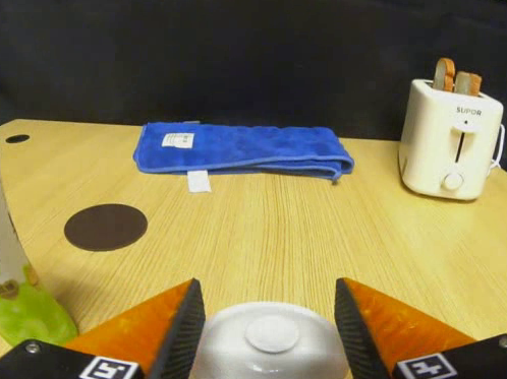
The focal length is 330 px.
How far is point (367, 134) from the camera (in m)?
0.73
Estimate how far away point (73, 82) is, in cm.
65.6
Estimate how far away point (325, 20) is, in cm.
61.4
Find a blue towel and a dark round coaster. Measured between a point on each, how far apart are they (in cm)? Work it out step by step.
Blue towel: at (299, 150), depth ≈ 57.1 cm
Dark round coaster: at (105, 227), depth ≈ 33.0 cm
Offset across the image ≈ 26.0 cm
Depth offset = 57.1 - 33.0 = 24.1 cm
Straight-line distance = √(offset across the image² + depth offset²) = √(26.0² + 24.1²) = 35.5 cm
